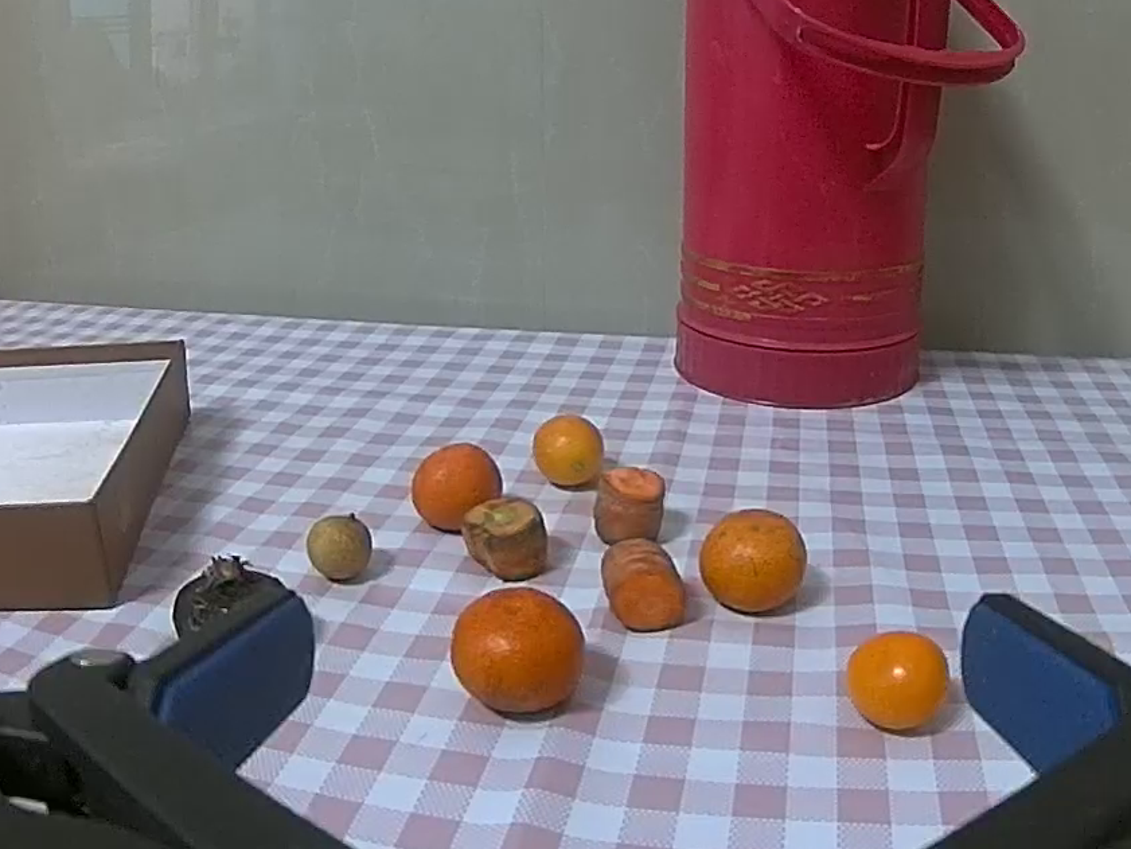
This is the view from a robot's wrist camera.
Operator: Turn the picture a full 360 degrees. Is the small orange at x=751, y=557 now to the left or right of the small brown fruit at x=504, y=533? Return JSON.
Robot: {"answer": "right"}
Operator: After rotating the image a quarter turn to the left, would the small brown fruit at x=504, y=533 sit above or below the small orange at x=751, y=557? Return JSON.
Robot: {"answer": "below"}
